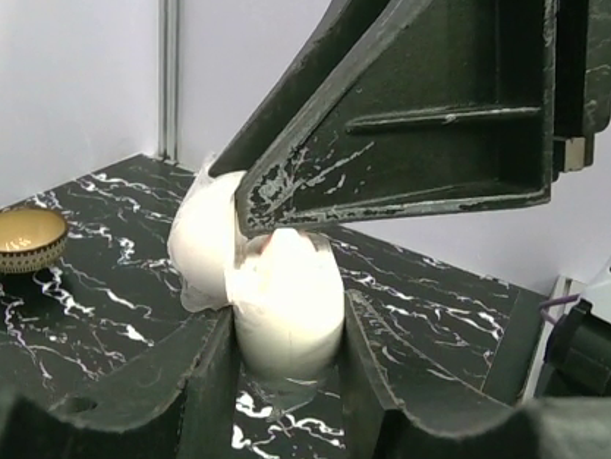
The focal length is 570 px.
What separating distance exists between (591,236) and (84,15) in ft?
2.664

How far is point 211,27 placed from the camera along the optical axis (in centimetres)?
96.7

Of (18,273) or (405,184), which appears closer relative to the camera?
(405,184)

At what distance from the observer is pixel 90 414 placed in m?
0.069

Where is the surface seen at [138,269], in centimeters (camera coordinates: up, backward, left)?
(-5.2, -74.4, 21.9)

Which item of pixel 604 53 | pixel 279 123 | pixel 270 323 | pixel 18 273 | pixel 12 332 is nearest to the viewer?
pixel 270 323

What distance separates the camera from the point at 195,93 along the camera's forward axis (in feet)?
3.403

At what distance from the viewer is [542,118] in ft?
0.465

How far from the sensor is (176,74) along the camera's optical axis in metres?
1.037

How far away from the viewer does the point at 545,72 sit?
0.138 meters

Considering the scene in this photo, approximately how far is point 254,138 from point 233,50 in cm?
84.8

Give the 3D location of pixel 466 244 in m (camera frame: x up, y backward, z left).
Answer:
(-0.023, -0.914, -0.256)

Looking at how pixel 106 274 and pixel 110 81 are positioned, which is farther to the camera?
pixel 110 81

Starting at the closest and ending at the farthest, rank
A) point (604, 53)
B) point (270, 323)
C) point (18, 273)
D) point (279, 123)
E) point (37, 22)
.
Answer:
point (270, 323)
point (604, 53)
point (279, 123)
point (18, 273)
point (37, 22)

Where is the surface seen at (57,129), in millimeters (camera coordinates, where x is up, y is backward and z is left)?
(155, -877, 385)

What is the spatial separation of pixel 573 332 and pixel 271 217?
1.513ft

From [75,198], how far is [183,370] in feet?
2.844

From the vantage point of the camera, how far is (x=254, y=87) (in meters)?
0.975

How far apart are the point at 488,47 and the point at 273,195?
0.067m

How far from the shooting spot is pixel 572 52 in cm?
15.0

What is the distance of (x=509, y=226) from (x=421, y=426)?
85.6cm

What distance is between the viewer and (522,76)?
14.4 cm
